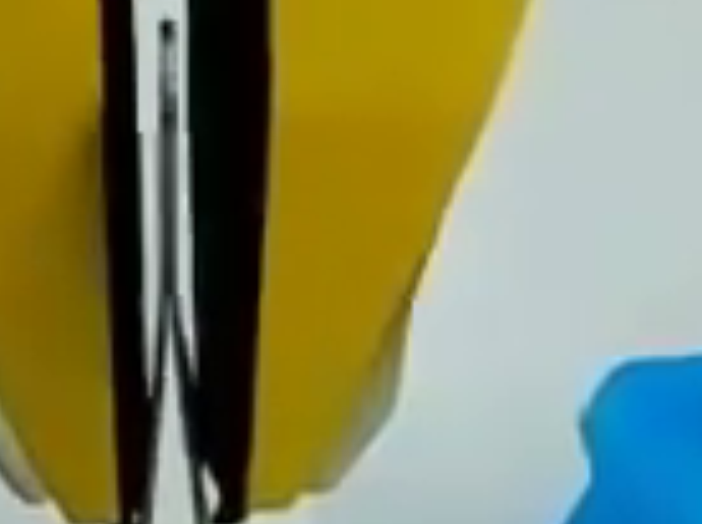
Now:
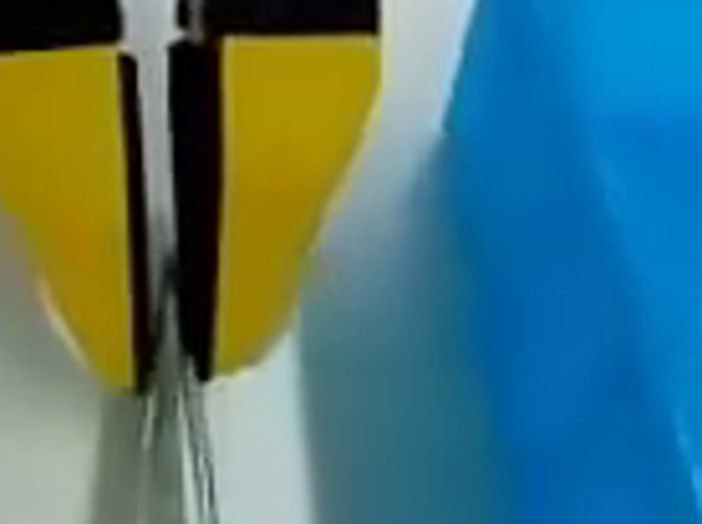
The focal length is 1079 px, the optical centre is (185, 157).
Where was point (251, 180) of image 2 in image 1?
moved
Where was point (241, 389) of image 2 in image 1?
out of view
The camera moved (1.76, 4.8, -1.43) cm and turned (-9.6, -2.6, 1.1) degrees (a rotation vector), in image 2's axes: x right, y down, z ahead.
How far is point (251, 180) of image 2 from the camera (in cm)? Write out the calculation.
In image 1: it moved, so can't triangulate
Depth by eye ~ 13.2 cm
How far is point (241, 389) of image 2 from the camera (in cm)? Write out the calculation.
In image 1: out of view, so can't triangulate
Depth by eye ~ 15.2 cm
